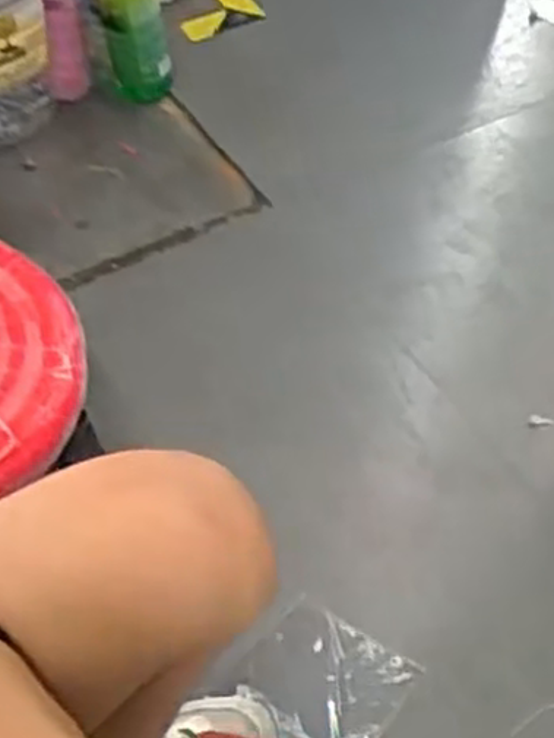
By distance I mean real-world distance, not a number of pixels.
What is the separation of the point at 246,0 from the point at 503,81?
38.4 cm

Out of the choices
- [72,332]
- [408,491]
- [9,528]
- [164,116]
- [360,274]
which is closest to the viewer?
[9,528]

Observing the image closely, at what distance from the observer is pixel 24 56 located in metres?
1.23

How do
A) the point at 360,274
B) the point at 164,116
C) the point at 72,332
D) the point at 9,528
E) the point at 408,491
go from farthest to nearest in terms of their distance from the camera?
the point at 164,116, the point at 360,274, the point at 408,491, the point at 72,332, the point at 9,528

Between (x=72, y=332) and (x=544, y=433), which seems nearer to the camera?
(x=72, y=332)

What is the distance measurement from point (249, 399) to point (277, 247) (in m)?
0.20

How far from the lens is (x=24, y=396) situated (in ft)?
2.93

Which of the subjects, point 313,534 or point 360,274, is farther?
point 360,274

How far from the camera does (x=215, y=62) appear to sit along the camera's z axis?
1521mm

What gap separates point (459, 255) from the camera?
48.17 inches

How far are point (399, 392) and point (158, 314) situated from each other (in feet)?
0.91

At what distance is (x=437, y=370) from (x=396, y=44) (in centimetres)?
62.8

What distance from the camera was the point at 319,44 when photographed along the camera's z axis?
1548 mm

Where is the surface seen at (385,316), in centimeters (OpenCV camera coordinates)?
(12.2, -5.9, 115.6)

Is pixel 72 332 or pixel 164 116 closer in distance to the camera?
pixel 72 332

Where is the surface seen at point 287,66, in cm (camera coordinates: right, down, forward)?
(1.8, -43.8, 154.0)

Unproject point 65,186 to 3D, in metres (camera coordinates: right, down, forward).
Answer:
(-0.250, -0.216, 1.280)

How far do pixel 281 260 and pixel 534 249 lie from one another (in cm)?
31.0

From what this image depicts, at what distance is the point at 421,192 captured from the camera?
4.312 ft

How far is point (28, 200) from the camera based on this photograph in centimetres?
126.9

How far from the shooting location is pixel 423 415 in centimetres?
109.4

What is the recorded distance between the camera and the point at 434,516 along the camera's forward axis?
1025 millimetres

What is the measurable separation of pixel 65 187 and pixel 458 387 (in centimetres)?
53.1
